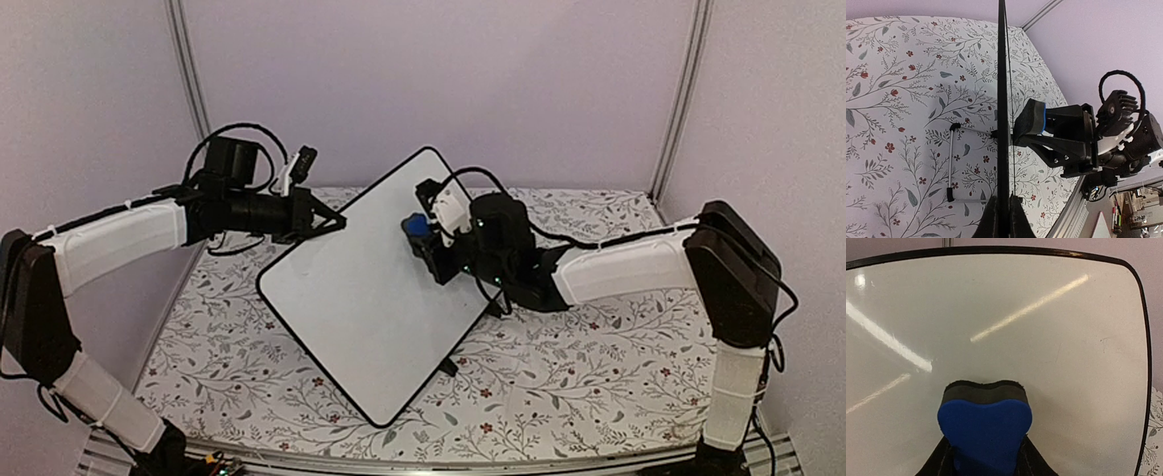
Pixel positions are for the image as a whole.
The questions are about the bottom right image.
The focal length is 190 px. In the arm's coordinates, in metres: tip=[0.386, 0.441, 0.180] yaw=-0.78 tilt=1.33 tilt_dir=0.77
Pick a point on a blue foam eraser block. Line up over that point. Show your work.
Blue foam eraser block: at (984, 426)
Going straight down, the gripper lands at: (984, 438)
Gap right in the image: about -0.001 m
Gap up in the image: about -0.007 m (measured parallel to the ground, though from here the point appears above the landing spot)
Image right, in the arm's axes = (cos(yaw), sin(yaw)) = (cos(-0.78), sin(-0.78)) = (0.711, -0.703)
Image up, in the arm's axes = (-sin(yaw), cos(yaw)) = (0.703, 0.711)
Move = gap right * image right + gap up * image up = -0.001 * (0.711, -0.703) + (-0.007) * (0.703, 0.711) = (-0.006, -0.004) m
Target = tip + move = (0.386, 0.441) + (-0.006, -0.004) = (0.380, 0.437) m
Length of the move = sqrt((-0.006)^2 + (-0.004)^2) = 0.007 m
Lined up before moving (within 0.02 m)? 0.007 < 0.02, so yes
